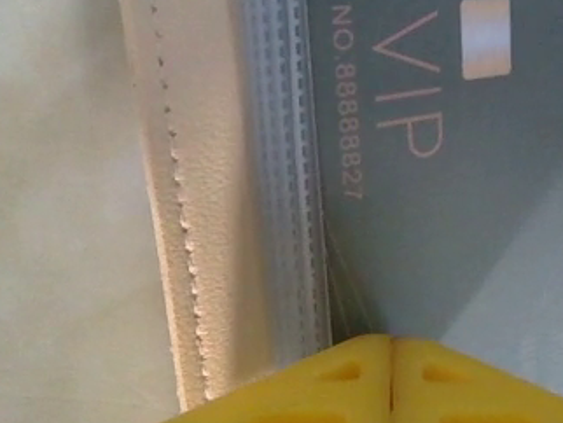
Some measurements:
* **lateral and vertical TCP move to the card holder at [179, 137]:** 2.8 cm left, 3.1 cm up
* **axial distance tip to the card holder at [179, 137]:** 1.0 cm
